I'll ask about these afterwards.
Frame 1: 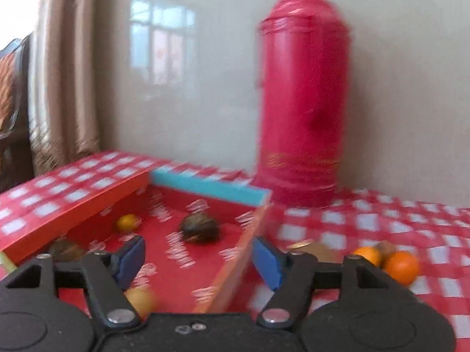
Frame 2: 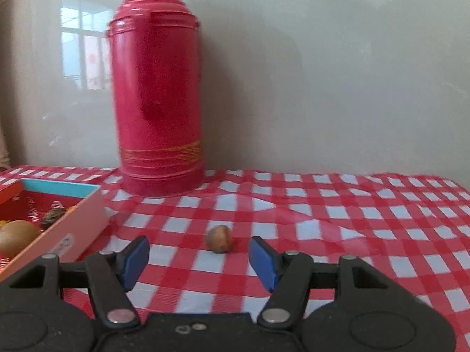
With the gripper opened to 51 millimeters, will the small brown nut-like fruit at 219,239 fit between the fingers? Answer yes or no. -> yes
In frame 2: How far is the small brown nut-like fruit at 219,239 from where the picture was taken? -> roughly 267 millimeters
